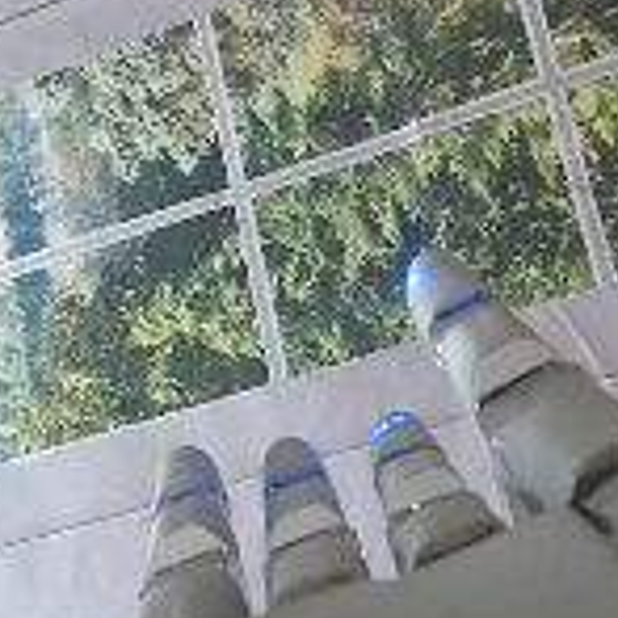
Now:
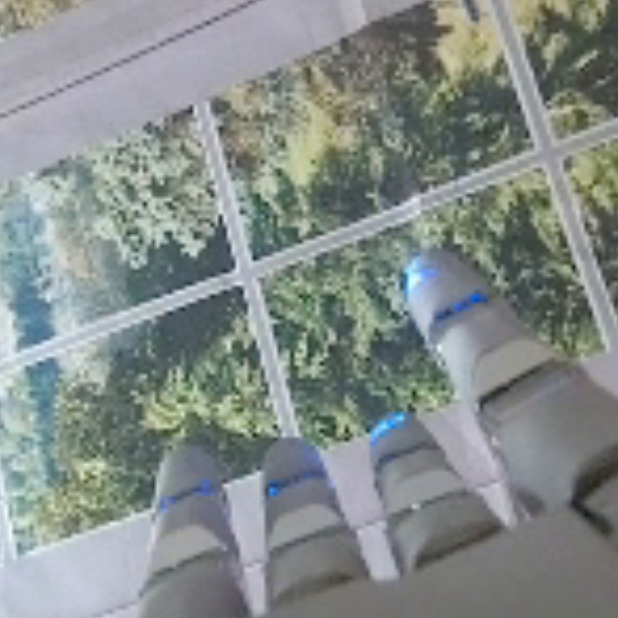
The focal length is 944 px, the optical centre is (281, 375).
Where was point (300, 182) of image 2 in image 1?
[298, 102]
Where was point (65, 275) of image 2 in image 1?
[57, 186]
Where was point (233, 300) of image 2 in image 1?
[224, 220]
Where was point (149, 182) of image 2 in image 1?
[146, 96]
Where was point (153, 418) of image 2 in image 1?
[140, 333]
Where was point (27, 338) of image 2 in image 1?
[18, 248]
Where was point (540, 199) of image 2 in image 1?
[540, 130]
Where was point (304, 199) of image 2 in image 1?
[301, 120]
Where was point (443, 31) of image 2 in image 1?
out of view
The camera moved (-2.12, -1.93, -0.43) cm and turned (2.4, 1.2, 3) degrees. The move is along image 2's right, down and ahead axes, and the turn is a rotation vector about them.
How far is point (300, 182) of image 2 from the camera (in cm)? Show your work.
In image 1: (298, 102)
Lens distortion: small, but non-square pixels can throw off triangulation
Depth ≈ 60.2 cm
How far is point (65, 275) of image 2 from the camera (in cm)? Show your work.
In image 1: (57, 186)
Lens distortion: small, but non-square pixels can throw off triangulation
Depth ≈ 62.8 cm
